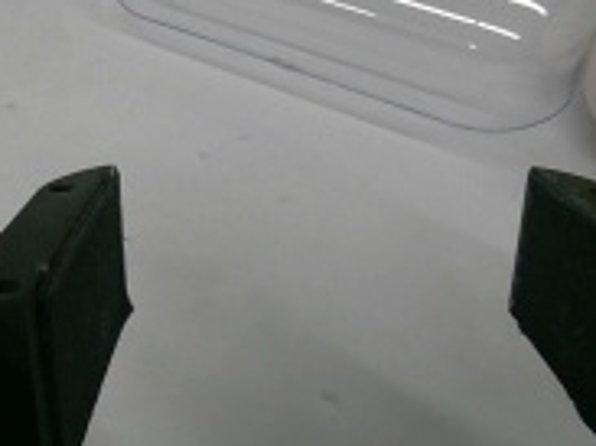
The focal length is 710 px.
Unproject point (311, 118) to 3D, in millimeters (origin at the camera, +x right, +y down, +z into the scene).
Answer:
(3, -24, 165)

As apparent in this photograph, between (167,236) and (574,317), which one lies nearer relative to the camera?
(574,317)

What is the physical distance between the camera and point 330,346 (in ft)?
0.433

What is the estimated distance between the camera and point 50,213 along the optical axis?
8.2cm

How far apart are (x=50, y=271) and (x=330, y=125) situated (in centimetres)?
10.3

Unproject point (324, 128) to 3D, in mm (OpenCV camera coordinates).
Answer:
(6, -22, 163)

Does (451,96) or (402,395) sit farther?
(451,96)

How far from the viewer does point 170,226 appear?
0.148 metres

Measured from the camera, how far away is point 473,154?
15.7 cm

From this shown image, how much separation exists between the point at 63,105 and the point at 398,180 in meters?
0.083

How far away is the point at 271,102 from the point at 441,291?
6.2 centimetres

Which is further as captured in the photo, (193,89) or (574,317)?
(193,89)

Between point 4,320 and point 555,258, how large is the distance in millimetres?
66

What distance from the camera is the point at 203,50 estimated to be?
18.0 centimetres

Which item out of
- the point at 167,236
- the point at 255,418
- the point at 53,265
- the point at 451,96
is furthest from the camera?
the point at 451,96

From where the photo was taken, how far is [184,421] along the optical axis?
0.407 ft

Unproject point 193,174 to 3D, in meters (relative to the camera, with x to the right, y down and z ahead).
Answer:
(-0.023, -0.011, 0.156)

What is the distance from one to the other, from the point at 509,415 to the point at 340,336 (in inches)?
1.25

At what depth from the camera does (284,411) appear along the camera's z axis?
0.125 metres

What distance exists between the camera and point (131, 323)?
0.444 ft

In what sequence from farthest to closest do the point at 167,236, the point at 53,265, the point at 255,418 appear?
the point at 167,236
the point at 255,418
the point at 53,265

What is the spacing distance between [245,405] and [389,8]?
4.47 inches

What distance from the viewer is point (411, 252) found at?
0.143 meters
